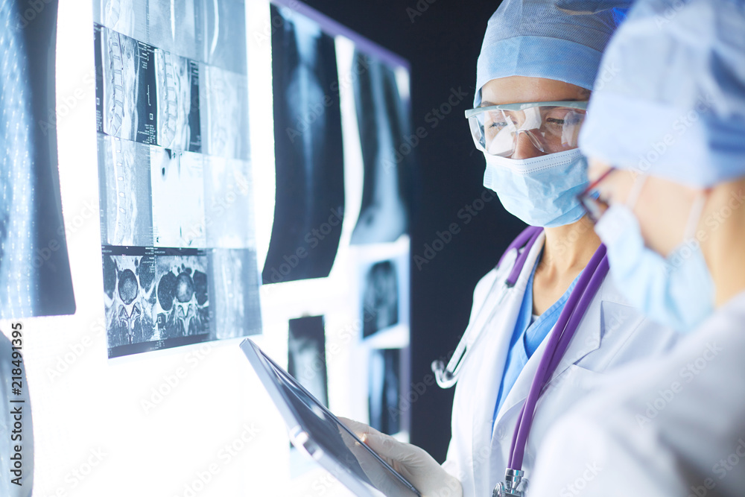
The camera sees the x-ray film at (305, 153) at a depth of 1354 millimetres.
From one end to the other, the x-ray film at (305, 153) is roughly 464 millimetres.
